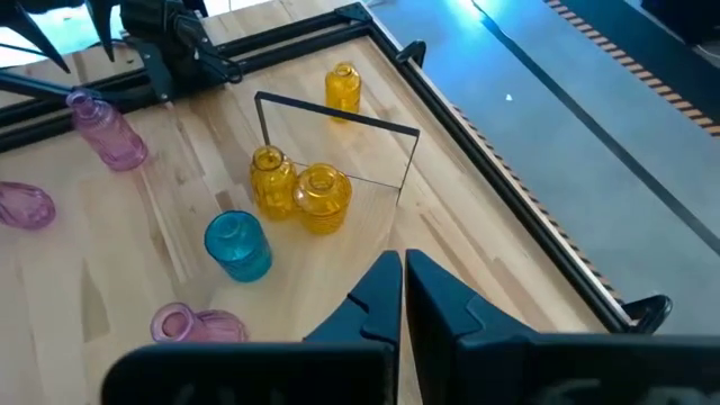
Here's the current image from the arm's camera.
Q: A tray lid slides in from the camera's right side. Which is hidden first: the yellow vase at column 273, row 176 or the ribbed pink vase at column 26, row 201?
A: the yellow vase
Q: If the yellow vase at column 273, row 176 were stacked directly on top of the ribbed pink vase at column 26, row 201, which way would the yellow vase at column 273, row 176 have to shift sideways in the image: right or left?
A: left
